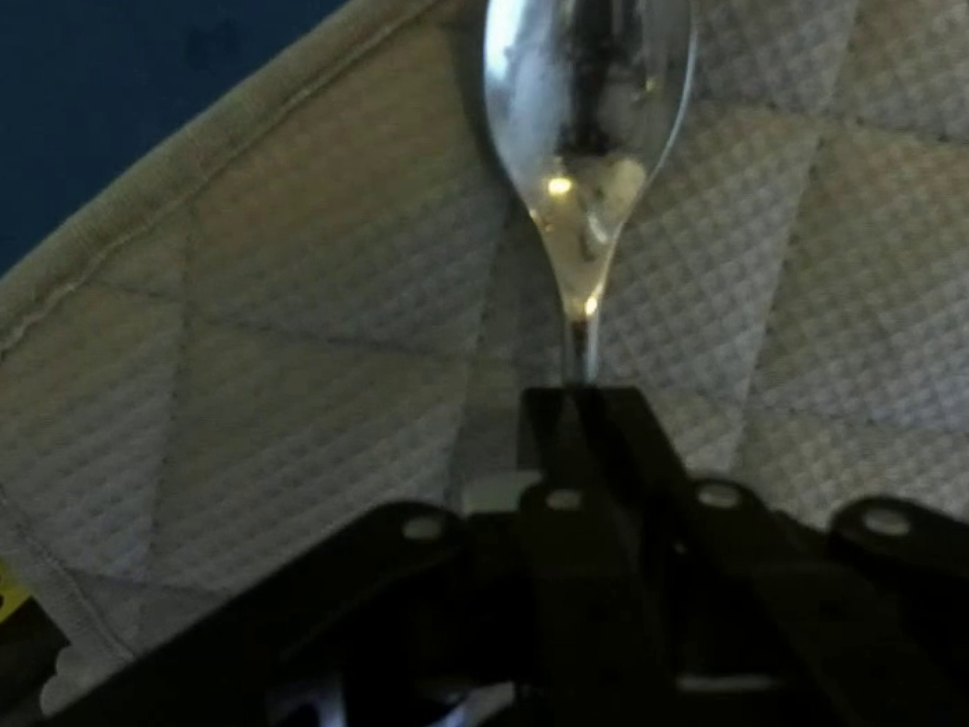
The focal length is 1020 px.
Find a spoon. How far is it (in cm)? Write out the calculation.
Location: (586, 13)
Endpoints: (489, 130), (677, 130)
Apparent size = 677 − 489 = 188 px
Physical size ≈ 3.1 cm
Distance = focal length × physical size / apparent size = 1020 × 3.1 / 188 = 16.8 cm
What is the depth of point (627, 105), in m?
0.17
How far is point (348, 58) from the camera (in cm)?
17.7
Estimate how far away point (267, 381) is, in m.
0.19
